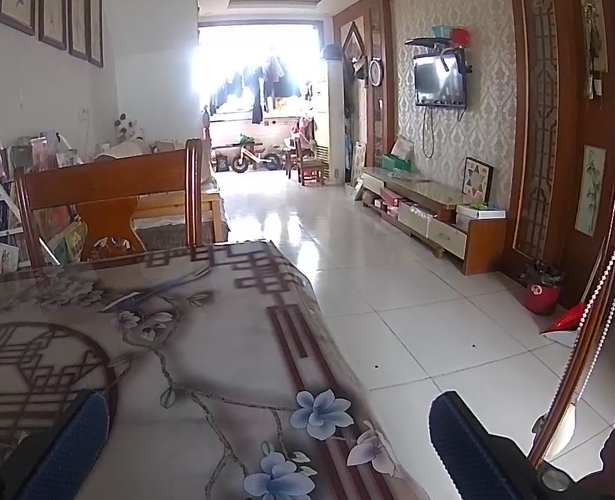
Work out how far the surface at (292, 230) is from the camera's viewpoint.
~10.8 ft

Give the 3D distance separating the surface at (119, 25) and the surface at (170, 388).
~11.7 ft

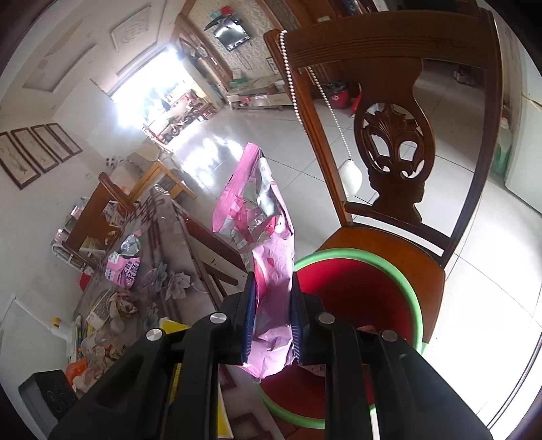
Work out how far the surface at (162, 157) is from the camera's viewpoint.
~9.7 ft

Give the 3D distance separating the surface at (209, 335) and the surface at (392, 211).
~1.6 ft

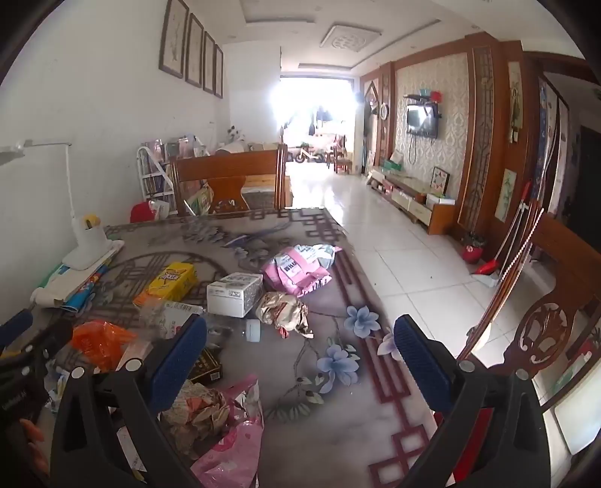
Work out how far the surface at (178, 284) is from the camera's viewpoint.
~1.2 ft

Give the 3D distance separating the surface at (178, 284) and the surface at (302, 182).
~12.7 ft

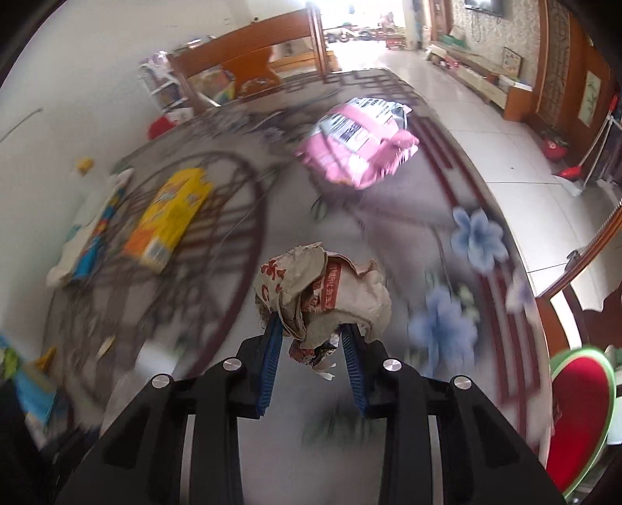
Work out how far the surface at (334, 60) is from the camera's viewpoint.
~4.2 ft

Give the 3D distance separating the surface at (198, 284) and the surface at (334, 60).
~6.2 ft

